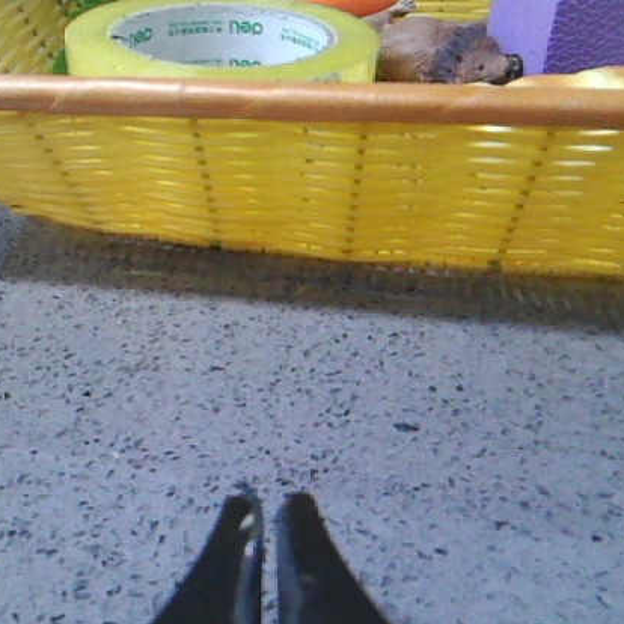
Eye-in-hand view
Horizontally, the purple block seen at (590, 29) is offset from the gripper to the right.
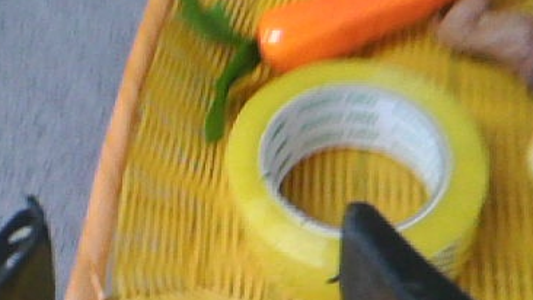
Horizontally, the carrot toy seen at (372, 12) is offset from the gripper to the right.
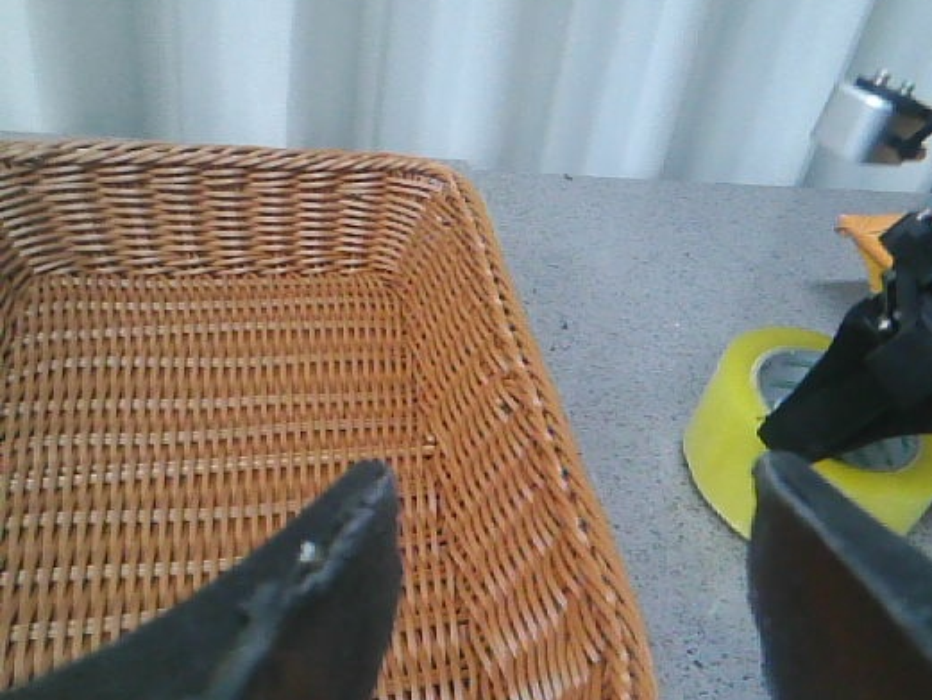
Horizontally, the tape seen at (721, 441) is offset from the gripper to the right.
